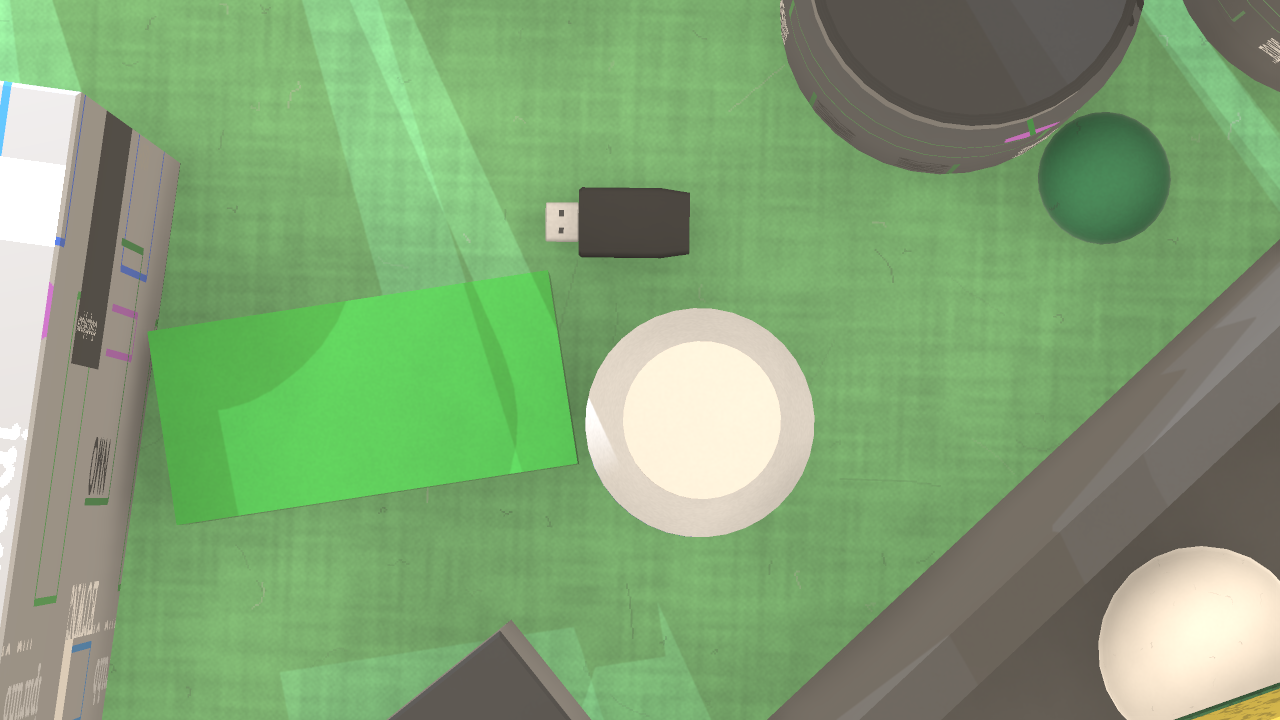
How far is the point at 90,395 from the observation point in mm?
978

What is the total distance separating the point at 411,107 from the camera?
1.090 m

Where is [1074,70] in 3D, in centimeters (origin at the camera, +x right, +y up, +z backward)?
(8.3, 5.5, -97.9)

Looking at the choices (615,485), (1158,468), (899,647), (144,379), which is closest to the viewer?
(1158,468)

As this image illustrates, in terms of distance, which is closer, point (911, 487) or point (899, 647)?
point (899, 647)

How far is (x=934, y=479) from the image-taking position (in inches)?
42.84

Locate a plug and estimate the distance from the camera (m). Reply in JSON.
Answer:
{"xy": [623, 222], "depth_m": 1.082}

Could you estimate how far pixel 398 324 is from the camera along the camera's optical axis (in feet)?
3.478

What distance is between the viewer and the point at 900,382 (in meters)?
1.089

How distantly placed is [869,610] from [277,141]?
16.0 centimetres

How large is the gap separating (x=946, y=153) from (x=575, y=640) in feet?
0.463

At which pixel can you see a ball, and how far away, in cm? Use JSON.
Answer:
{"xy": [1104, 178], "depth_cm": 106.2}

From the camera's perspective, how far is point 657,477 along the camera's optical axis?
38.44 inches

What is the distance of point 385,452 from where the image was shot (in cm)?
106.0

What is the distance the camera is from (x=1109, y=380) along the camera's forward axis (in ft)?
3.572

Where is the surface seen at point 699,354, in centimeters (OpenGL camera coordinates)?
(1.1, 0.1, -97.7)

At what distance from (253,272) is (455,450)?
65mm

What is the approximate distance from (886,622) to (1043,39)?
0.437 ft

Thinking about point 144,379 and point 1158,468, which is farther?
point 144,379
